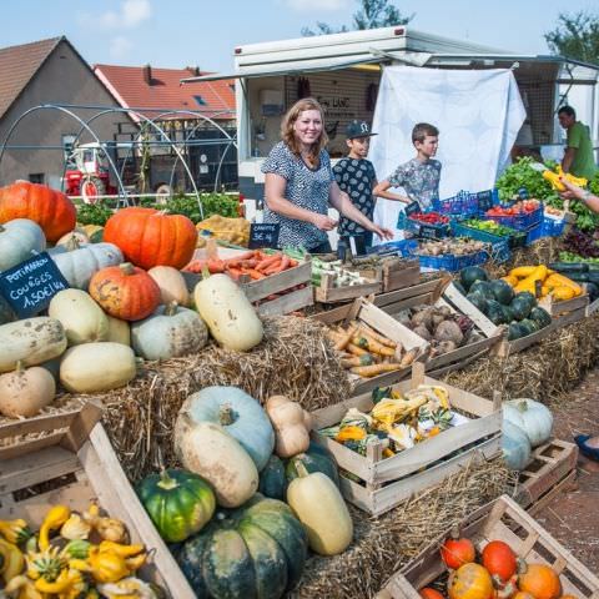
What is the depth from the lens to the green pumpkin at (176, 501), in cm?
257.2
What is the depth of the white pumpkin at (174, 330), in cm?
325.4
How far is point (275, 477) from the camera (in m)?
3.05
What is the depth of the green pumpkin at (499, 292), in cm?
627.7
